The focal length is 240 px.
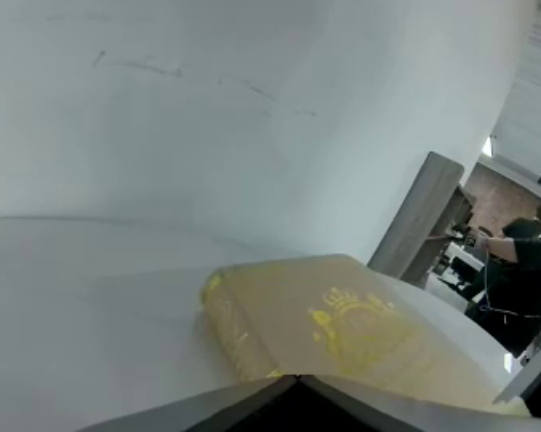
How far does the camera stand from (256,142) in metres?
0.345

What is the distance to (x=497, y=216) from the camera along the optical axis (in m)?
3.367

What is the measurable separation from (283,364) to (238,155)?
0.283m

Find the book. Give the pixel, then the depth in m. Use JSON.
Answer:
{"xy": [335, 322], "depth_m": 0.145}

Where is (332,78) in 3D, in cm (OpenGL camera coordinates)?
(9.5, 22.2, -36.4)

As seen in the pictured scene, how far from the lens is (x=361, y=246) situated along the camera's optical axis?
736 millimetres

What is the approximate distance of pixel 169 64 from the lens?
0.772 feet

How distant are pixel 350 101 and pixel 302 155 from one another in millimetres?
135

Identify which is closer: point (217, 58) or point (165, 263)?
point (165, 263)

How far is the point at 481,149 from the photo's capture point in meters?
1.200

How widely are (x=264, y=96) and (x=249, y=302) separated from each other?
27.6 cm

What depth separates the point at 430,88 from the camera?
535mm

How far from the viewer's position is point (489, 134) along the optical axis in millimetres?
1194

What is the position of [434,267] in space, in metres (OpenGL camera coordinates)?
(0.971, -0.275, -1.221)

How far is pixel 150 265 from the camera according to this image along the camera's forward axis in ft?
0.677

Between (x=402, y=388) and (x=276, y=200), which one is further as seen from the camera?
(x=276, y=200)

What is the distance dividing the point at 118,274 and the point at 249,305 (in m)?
0.122

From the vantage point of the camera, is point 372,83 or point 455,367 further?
point 372,83
